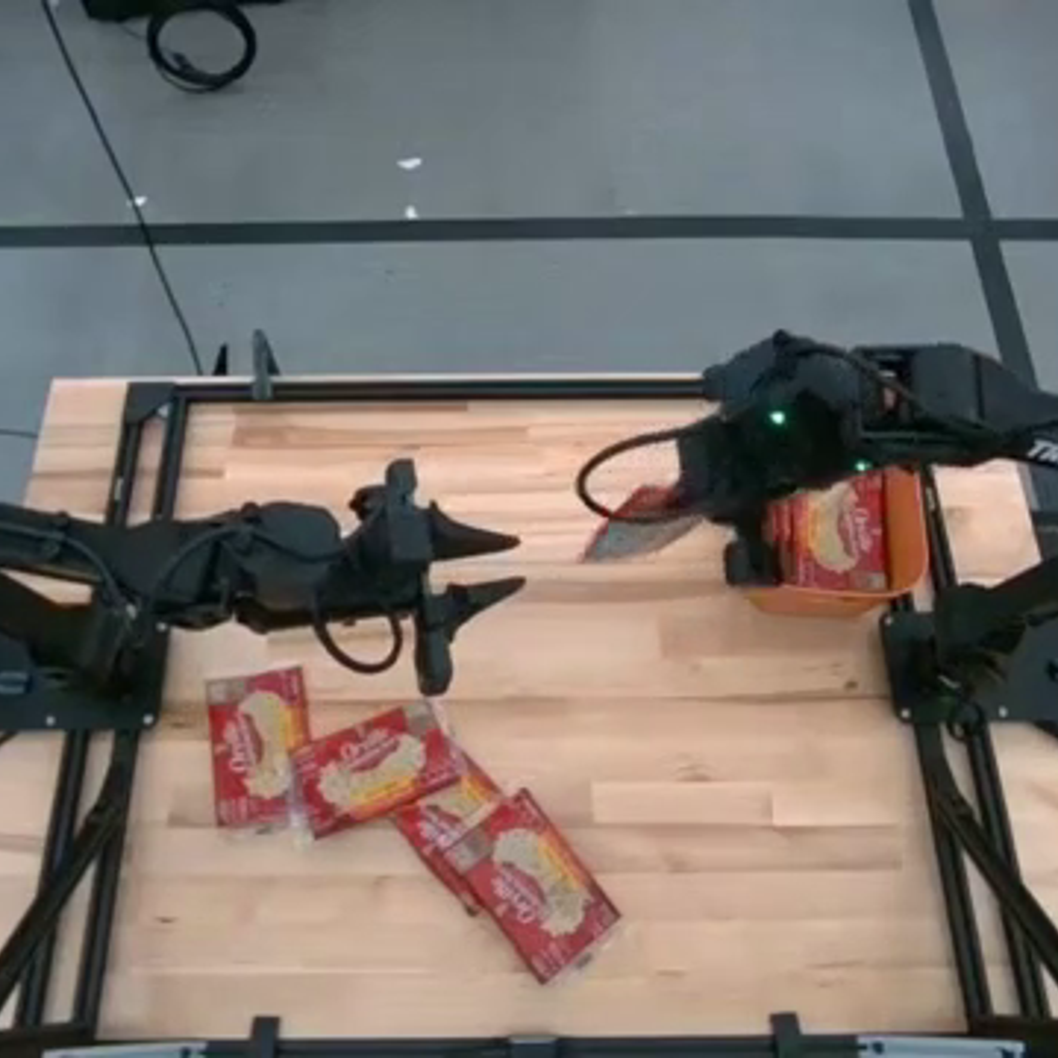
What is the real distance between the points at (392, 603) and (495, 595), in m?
0.08
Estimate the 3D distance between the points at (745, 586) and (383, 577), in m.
0.27
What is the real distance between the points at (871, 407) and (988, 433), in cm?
7.3
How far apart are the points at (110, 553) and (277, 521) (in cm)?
14.5
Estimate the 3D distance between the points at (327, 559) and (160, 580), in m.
0.12
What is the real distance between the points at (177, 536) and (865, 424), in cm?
48.6
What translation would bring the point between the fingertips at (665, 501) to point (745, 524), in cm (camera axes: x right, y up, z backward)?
4.9, -2.1, 8.2
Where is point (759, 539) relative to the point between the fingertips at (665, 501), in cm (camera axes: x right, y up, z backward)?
5.7, -3.2, 9.6
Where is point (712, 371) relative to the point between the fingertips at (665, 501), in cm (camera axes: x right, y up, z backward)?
2.8, 10.2, 6.3
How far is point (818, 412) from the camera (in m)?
0.62
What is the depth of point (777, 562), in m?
0.73
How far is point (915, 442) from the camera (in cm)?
60.5
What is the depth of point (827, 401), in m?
0.62
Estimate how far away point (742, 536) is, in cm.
71.5
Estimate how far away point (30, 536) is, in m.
0.66
